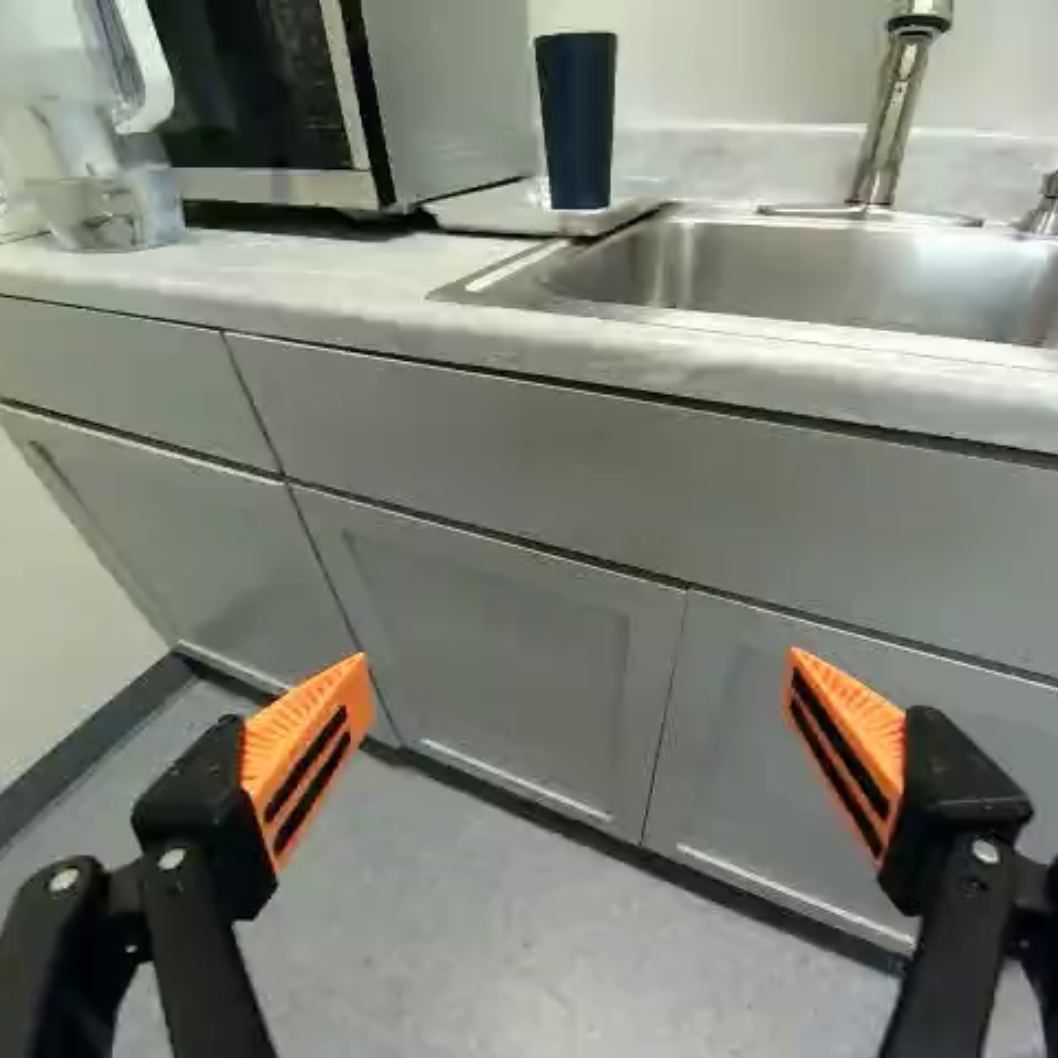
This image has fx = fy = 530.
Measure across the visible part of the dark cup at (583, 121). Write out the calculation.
True size ≈ 7.5 cm
Opposite edges: (543, 121), (611, 121)
Apparent size = 611 - 543 = 68 px
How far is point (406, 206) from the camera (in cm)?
58.7
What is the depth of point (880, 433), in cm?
31.6
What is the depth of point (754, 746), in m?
0.557
